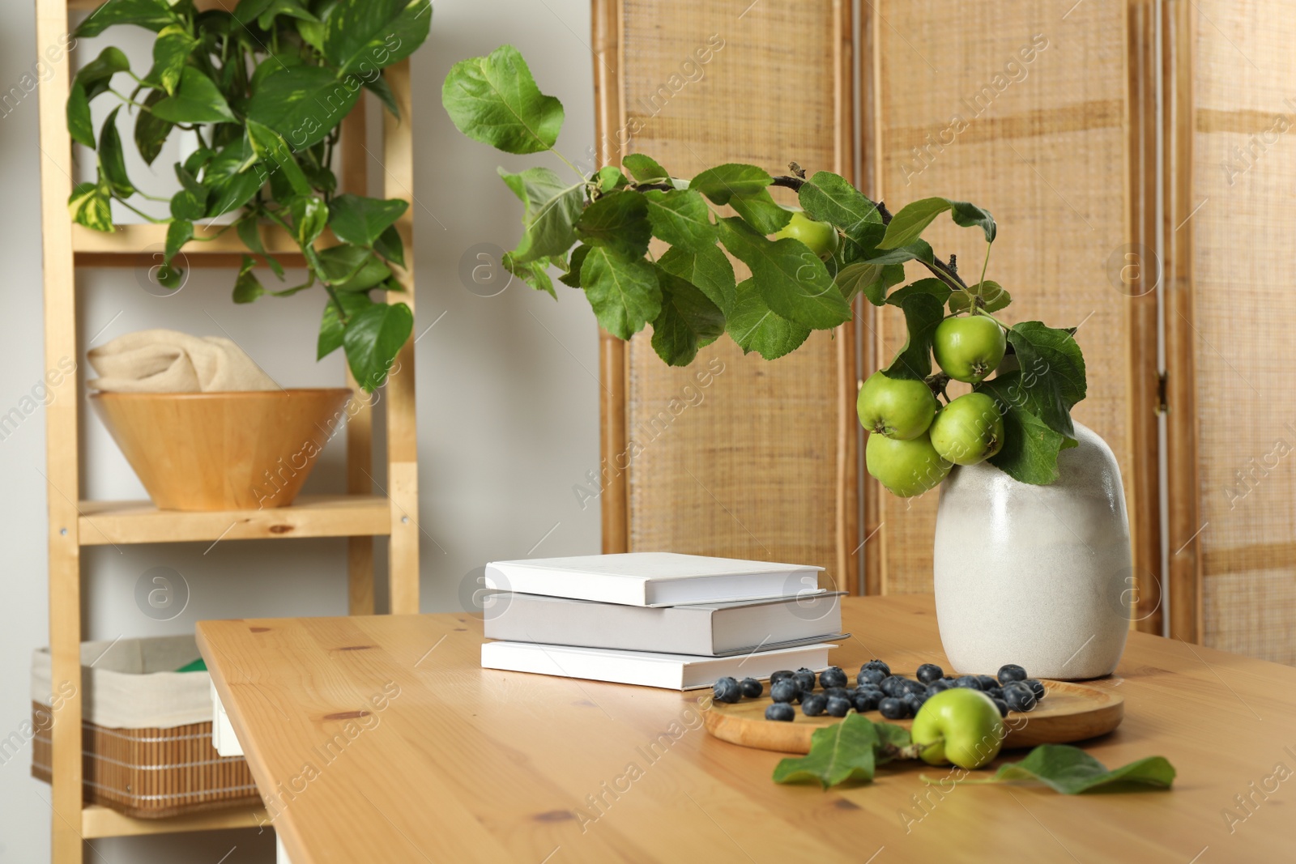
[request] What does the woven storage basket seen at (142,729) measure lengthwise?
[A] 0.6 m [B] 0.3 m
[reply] B
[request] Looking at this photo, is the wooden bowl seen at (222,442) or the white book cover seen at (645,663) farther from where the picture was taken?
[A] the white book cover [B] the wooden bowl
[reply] B
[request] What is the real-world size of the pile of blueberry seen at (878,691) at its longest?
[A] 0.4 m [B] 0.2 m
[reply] B
